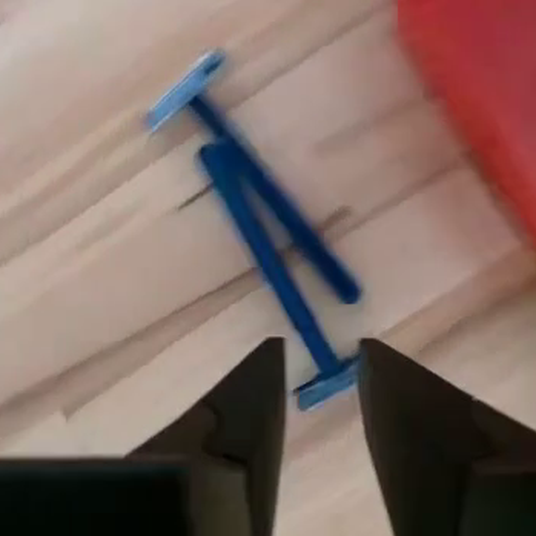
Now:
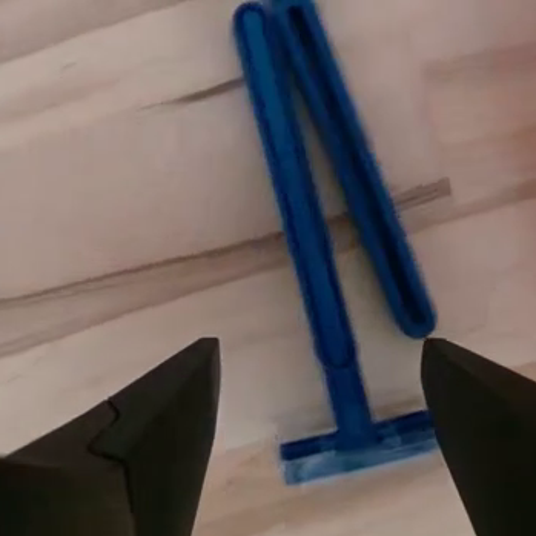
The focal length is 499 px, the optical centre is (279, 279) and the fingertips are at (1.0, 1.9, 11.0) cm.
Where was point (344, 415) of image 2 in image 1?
[321, 362]
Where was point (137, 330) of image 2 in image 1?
[190, 345]
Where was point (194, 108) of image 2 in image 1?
[189, 208]
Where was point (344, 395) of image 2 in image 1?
[318, 350]
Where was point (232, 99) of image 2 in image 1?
[209, 196]
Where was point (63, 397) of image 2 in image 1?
[160, 399]
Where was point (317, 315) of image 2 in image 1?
[288, 308]
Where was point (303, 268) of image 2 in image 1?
[273, 283]
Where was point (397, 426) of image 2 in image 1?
[352, 359]
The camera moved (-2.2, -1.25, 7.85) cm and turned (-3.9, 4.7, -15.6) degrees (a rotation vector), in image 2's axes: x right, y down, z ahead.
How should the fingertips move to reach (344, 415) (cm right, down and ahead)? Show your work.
Match in image 1: (321, 362)
Lens distortion: small
Without the rotation = (321, 362) rotated by (3.9, -4.7, 15.6) degrees = (261, 330)
Shift in y = 330 − 415 = -85 px
Pixels from centre = 330 − 279 = 51 px
Depth = (focal length × move down − pixels from centre × move ahead) / shift = (499 × (-1.25) − 51 × 7.85) / (-85) = (-623.75 − 400.35) / (-85) = -1024.1 / (-85) = 12.0 cm
Right of the camera = (x − centre x) × depth / focal length = (344 − 279) × 12.0 / 499 = 1.6 cm
Down from the camera = (y − centre y) × depth / focal length = (415 − 279) × 12.0 / 499 = 3.3 cm
Offset = (right, down, depth) − fingertips = (1.6, 3.3, 12.0) − (1.0, 1.9, 11.0) = (0.6, 1.4, 1.0) cm
Would closing now pinch that exact spot? maybe
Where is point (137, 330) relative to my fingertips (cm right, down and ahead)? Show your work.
Match in image 1: (190, 345)
Lens distortion: small
Without the rotation = (190, 345) rotated by (3.9, -4.7, 15.6) degrees = (138, 280)
Shift in y = 280 − 330 = -50 px
Pixels from centre = 280 − 279 = 1 px
Depth = (focal length × move down − pixels from centre × move ahead) / shift = (499 × (-1.25) − 1 × 7.85) / (-50) = (-623.75 − 7.85) / (-50) = -631.6 / (-50) = 12.6 cm
Right of the camera = (x − centre x) × depth / focal length = (137 − 279) × 12.6 / 499 = -3.6 cm
Down from the camera = (y − centre y) × depth / focal length = (330 − 279) × 12.6 / 499 = 1.3 cm
Offset = (right, down, depth) − fingertips = (-3.6, 1.3, 12.6) − (1.0, 1.9, 11.0) = (-4.6, -0.6, 1.6) cm
Would closing now pinch that exact spot? no
